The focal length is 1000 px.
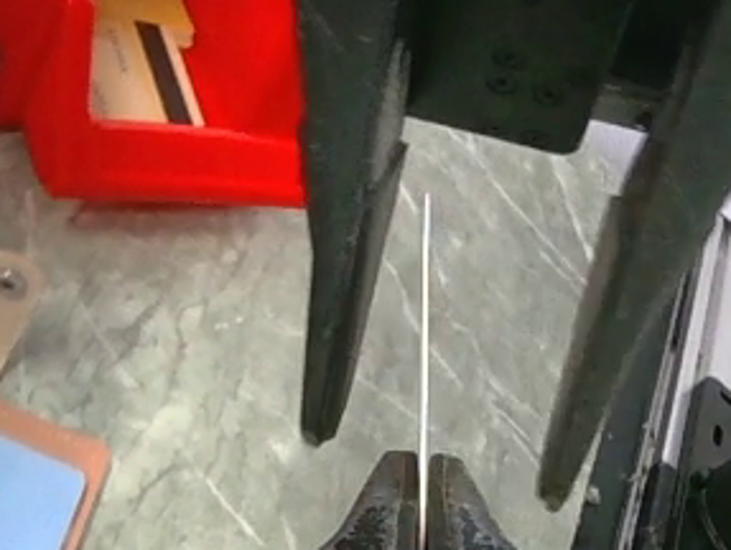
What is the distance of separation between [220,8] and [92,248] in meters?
0.155

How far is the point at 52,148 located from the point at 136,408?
9.9 cm

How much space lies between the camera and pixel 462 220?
1.744 feet

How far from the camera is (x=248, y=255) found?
42.8cm

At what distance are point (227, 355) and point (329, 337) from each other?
0.226 m

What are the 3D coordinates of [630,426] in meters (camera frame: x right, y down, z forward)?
(0.137, 0.078, 0.505)

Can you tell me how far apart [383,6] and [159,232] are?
0.271m

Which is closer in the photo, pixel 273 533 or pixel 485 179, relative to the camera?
pixel 273 533

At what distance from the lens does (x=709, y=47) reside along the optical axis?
5.80 inches

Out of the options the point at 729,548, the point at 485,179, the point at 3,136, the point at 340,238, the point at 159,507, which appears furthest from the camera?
the point at 485,179

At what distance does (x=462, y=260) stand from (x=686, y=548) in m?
0.179

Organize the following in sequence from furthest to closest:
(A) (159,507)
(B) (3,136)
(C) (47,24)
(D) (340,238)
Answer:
(B) (3,136) > (C) (47,24) > (A) (159,507) > (D) (340,238)

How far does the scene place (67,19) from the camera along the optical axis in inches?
13.53

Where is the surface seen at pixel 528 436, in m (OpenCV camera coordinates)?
(0.076, 0.075, 0.456)

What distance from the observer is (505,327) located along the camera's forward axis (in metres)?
0.496

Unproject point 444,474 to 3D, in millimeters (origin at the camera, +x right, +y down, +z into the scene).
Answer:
(11, 27, 131)

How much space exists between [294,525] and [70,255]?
0.129 metres

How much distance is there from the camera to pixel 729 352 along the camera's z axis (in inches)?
23.69

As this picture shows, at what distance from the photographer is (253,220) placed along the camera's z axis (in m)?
0.443

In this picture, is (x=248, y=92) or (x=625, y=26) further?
(x=248, y=92)

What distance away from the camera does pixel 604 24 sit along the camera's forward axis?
179mm

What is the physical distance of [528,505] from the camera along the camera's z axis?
0.429 metres

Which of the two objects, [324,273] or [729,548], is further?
[729,548]
